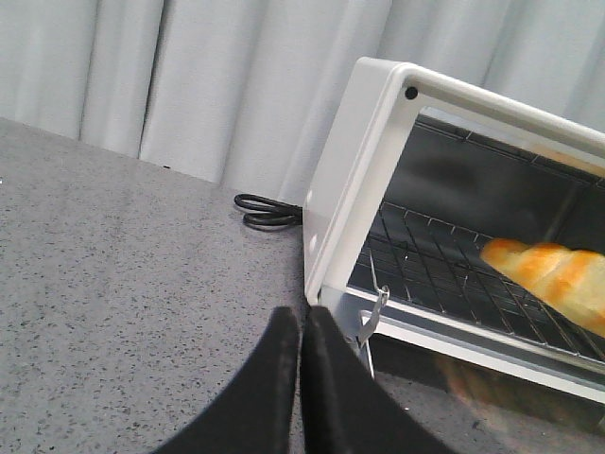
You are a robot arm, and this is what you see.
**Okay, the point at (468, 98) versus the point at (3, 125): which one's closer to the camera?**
Going with the point at (468, 98).

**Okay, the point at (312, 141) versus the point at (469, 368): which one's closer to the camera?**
Going with the point at (469, 368).

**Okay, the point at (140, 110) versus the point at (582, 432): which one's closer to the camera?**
Going with the point at (582, 432).

